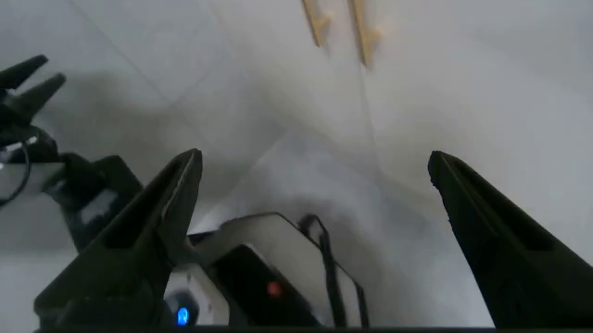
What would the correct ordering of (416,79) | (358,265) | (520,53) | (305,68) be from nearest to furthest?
(520,53) → (416,79) → (305,68) → (358,265)

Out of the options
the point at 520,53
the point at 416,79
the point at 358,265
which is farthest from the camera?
the point at 358,265

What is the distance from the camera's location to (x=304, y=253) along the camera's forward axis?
636 millimetres

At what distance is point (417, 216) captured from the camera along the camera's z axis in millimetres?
824

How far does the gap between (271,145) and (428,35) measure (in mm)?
804

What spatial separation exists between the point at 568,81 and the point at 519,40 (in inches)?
2.03

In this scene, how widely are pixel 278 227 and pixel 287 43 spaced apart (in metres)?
0.386

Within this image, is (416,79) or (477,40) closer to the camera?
(477,40)

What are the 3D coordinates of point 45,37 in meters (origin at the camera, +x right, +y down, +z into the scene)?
(-0.418, -0.212, 0.496)

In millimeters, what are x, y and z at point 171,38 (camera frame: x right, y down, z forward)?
(-251, -255, 602)

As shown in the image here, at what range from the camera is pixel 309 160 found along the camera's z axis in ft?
3.304

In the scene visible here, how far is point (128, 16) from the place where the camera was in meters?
0.539

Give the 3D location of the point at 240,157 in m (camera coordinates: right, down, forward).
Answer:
(-0.185, -0.024, 0.997)

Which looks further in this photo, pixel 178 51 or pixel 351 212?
pixel 351 212

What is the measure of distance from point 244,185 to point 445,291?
2.227 ft

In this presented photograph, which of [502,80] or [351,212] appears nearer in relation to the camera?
[502,80]

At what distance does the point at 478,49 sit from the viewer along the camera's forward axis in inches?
10.50

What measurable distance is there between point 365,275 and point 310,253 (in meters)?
0.237

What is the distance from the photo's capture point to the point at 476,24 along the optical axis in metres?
0.249

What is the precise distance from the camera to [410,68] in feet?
1.144

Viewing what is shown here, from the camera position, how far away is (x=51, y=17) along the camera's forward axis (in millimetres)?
484

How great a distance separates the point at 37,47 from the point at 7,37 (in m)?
0.036

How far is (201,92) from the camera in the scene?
2.376 feet
